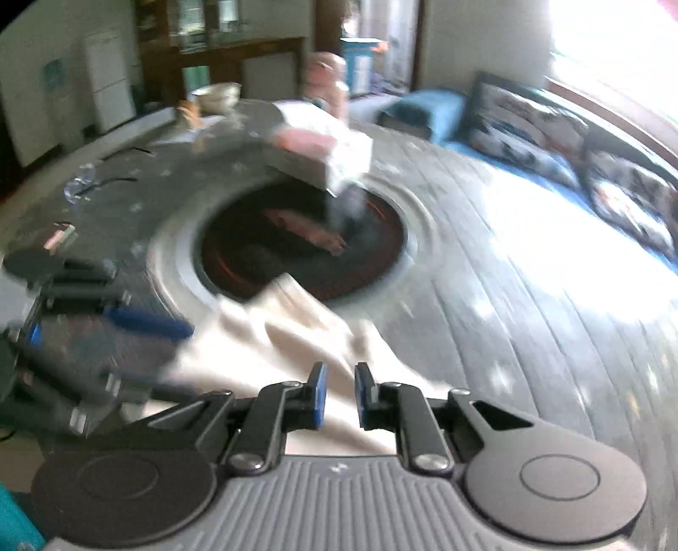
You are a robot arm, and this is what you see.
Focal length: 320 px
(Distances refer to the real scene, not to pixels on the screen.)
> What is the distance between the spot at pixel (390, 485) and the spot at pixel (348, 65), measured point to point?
335.1 cm
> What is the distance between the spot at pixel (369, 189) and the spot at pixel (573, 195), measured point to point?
133.0 cm
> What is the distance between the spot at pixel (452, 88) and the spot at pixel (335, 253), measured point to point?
177.7 cm
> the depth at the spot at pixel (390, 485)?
4.9 cm
